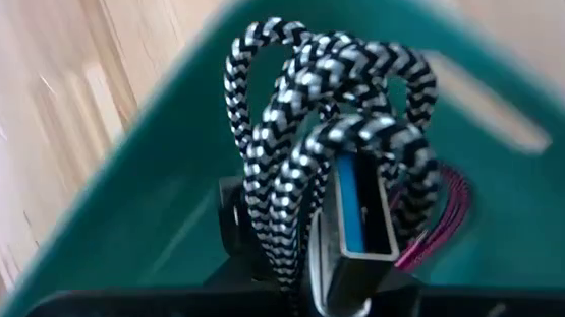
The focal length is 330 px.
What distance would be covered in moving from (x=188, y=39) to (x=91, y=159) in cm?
8.1

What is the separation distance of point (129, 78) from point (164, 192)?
0.064 meters

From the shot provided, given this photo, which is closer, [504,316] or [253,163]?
[504,316]

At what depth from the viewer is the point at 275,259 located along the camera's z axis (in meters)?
0.069

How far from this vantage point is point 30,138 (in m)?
0.172

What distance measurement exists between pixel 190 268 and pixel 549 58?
0.204 metres

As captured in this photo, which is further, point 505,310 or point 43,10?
point 43,10

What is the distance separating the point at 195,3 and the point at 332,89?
130 millimetres

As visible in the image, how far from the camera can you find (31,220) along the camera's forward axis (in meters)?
0.171

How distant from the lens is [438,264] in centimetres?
16.5

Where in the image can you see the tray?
(146, 203)

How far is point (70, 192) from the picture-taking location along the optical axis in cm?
17.1

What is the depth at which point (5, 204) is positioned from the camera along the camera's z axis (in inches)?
6.75

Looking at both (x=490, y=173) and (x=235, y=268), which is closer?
(x=235, y=268)

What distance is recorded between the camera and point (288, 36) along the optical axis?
84 mm

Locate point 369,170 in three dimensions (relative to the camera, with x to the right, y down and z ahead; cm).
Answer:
(1.6, 0.2, 6.0)

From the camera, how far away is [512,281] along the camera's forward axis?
6.28 inches

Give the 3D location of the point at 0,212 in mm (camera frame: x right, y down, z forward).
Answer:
(-154, 30, 172)

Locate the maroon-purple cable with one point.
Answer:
(448, 206)
